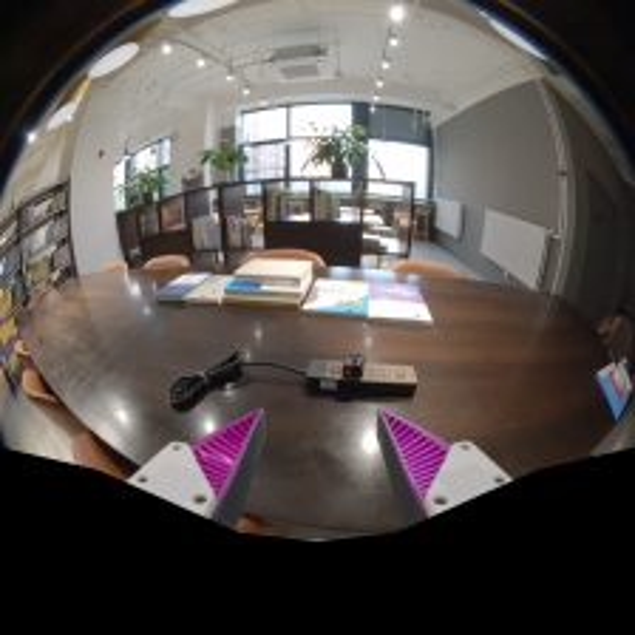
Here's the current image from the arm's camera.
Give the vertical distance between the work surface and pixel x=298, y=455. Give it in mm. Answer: ~0 millimeters.
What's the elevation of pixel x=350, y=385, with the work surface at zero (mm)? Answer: ~18 millimeters.
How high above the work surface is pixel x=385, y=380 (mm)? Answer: ~33 millimeters.
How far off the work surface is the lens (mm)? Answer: ~356 millimeters.
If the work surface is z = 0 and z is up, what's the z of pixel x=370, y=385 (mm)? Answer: ~20 millimeters.
